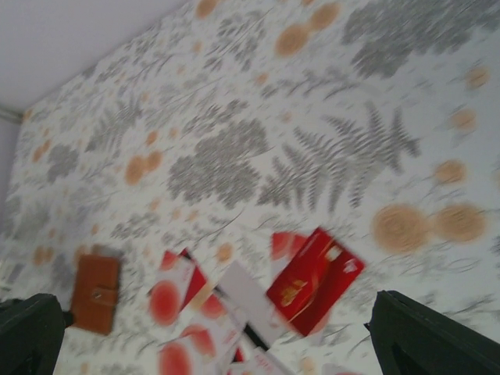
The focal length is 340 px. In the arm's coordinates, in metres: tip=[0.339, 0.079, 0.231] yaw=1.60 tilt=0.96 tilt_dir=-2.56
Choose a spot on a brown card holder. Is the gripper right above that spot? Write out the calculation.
Brown card holder: pixel (98, 276)
Going straight down, the gripper lands at: (396, 306)
Error right in the image ≈ -0.373 m
Error up in the image ≈ 0.040 m
Image right, in the arm's axes = (cos(yaw), sin(yaw)) = (cos(1.60), sin(1.60)) = (-0.029, 1.000)
Image up, in the arm's axes = (-sin(yaw), cos(yaw)) = (-1.000, -0.029)
Move = error right × image right + error up × image up = -0.373 × (-0.029, 1.000) + 0.040 × (-1.000, -0.029) = (-0.029, -0.374) m
Goal = tip + move = (0.339, 0.079) + (-0.029, -0.374) = (0.310, -0.295) m
Length of the move = √((-0.029)² + (-0.374)²) = 0.375 m
Lined up (within 0.02 m)? 0.375 ≥ 0.02, so no
